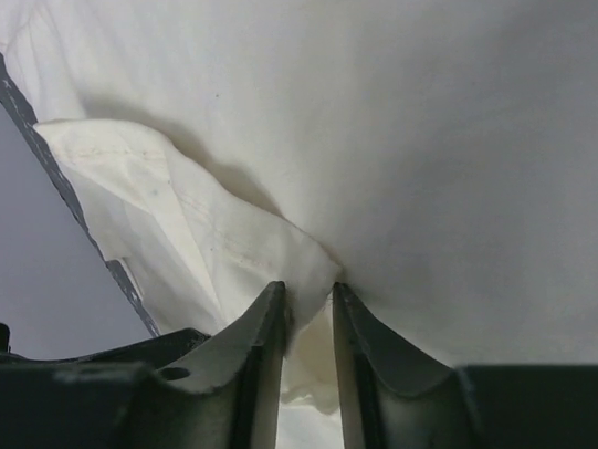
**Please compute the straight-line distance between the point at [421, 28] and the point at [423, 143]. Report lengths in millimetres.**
roughly 24 mm

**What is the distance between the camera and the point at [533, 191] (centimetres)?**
roughly 8.2 cm

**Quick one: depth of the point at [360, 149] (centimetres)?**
roughly 11.0 cm

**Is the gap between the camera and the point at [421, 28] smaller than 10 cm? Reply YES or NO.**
YES

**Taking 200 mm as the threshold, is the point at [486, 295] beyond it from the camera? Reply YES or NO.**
NO

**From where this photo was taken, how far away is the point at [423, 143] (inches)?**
roughly 3.7 in

